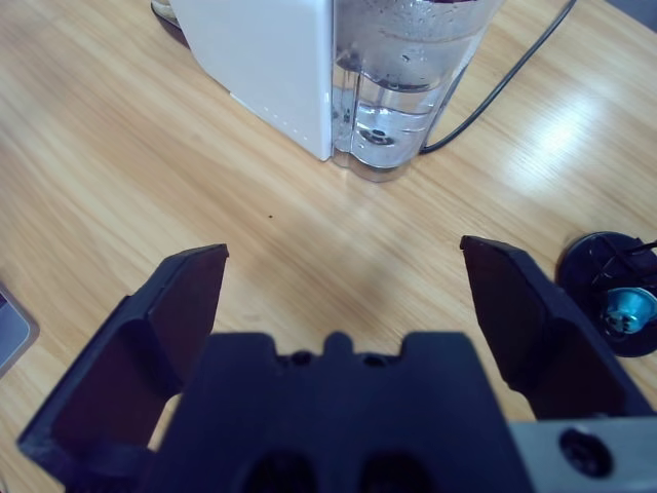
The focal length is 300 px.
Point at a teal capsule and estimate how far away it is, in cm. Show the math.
Pixel: (620, 302)
Edges: (628, 288), (628, 334)
Span in the image = 334 − 288 = 46 px
Actual span ≈ 3.5 cm
Distance = focal length × actual span ÷ span in the image = 300 × 3.5 ÷ 46 = 22.8 cm
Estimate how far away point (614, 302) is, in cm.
23.4
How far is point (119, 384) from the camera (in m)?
0.07
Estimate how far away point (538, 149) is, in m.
0.30
